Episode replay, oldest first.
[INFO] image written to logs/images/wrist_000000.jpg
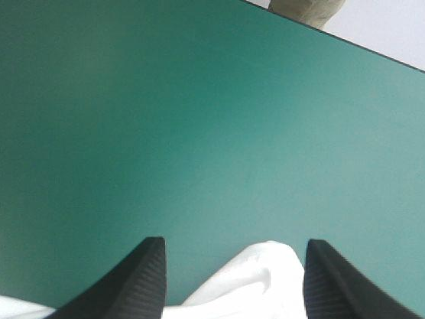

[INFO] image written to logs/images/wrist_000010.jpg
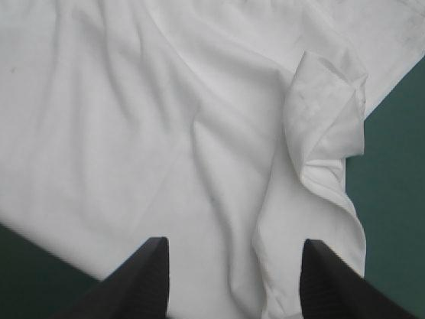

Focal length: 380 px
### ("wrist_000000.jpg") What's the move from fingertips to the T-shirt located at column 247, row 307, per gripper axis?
Right by 10 mm, down by 116 mm, forward by 114 mm

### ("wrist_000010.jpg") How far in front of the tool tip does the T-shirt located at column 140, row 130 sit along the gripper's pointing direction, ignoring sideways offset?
187 mm

